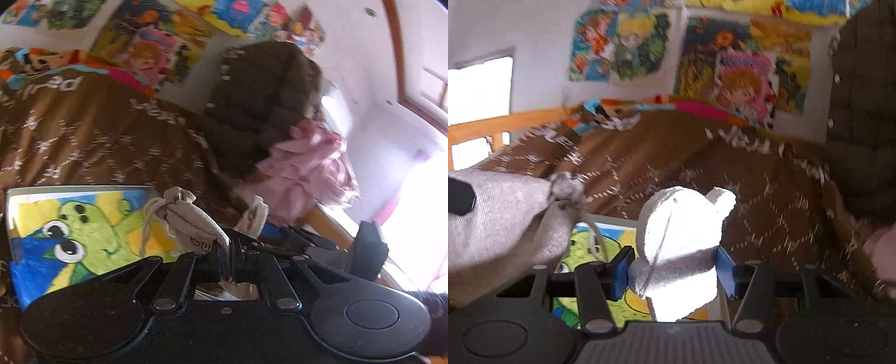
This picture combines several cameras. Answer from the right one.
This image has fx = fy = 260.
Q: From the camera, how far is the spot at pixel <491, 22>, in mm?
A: 1209 millimeters.
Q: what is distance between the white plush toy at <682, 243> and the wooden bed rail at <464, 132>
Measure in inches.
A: 27.8 inches.
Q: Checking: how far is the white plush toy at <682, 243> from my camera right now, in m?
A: 0.122 meters.
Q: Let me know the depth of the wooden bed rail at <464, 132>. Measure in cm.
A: 51.2 centimeters.
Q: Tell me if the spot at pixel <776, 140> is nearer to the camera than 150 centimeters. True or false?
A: True.
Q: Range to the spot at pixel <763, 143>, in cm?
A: 60.9 centimeters.
